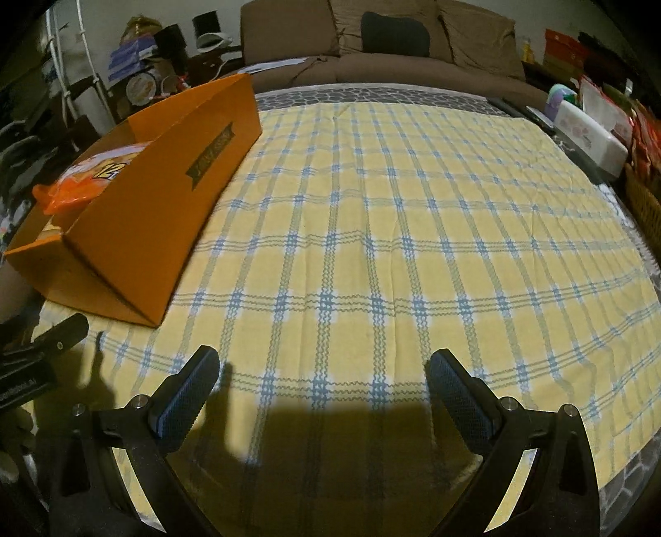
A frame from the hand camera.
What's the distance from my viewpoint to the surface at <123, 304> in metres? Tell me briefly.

0.114 metres or so.

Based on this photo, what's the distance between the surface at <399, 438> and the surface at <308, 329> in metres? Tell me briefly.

Somewhere around 0.073 metres.

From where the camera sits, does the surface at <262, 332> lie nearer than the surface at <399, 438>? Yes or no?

No

